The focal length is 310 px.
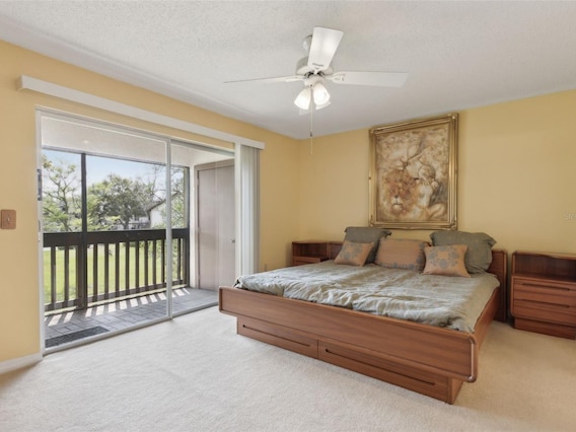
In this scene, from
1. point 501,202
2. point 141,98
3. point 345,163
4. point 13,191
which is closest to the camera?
point 13,191

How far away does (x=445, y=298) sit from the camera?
2359mm

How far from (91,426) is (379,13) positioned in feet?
9.85

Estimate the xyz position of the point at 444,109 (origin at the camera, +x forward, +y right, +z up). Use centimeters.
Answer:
(383, 190, 130)

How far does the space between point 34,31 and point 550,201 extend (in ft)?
16.0

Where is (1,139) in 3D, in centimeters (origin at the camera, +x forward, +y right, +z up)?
(220, -213, 57)

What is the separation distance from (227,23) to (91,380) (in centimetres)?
266

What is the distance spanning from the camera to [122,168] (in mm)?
3406

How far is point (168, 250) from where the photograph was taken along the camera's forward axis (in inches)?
135

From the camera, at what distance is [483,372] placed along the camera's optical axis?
2324mm

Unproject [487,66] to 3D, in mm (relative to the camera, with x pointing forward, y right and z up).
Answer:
(2764, 1735, 1306)

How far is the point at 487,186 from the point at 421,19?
93.0 inches

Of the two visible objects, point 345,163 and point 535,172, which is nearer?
point 535,172

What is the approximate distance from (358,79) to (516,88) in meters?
2.08

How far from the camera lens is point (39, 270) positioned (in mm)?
2411

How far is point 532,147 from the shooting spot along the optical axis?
11.3ft

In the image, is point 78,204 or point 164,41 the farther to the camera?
point 78,204

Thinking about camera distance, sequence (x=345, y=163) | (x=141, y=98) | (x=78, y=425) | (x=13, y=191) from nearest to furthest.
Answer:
(x=78, y=425) → (x=13, y=191) → (x=141, y=98) → (x=345, y=163)

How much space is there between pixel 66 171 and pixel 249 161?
2116mm

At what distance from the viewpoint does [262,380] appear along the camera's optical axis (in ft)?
7.06

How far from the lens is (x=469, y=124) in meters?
3.80

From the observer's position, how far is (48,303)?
10.5 ft

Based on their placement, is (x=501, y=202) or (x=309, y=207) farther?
(x=309, y=207)
